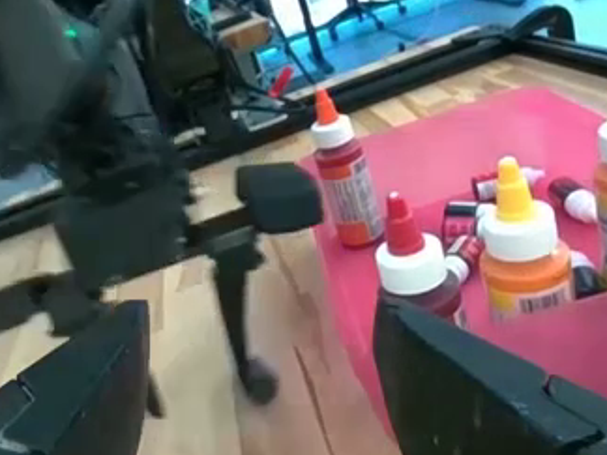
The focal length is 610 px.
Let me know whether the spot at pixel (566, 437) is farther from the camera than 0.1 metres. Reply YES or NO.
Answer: NO
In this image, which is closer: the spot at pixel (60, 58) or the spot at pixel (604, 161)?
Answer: the spot at pixel (60, 58)
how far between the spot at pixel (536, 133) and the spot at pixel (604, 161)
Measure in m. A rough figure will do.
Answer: about 0.17 metres
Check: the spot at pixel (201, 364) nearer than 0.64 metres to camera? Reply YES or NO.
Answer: YES
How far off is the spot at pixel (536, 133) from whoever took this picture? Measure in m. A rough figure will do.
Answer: about 0.48 metres
